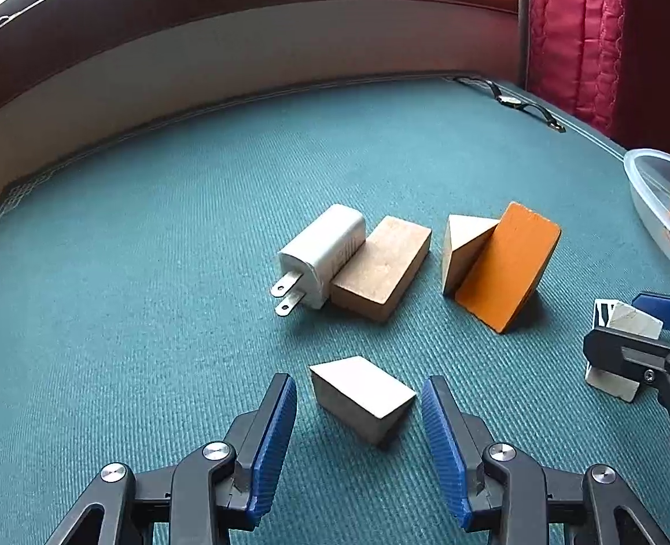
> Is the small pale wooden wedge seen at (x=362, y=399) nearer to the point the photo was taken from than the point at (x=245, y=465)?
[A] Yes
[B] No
[B]
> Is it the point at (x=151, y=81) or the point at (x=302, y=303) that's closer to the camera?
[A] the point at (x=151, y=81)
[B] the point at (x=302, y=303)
[B]
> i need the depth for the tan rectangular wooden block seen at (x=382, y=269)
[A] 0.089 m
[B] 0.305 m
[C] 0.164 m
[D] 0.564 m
[C]
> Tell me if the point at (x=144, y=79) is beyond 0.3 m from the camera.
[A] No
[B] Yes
[B]
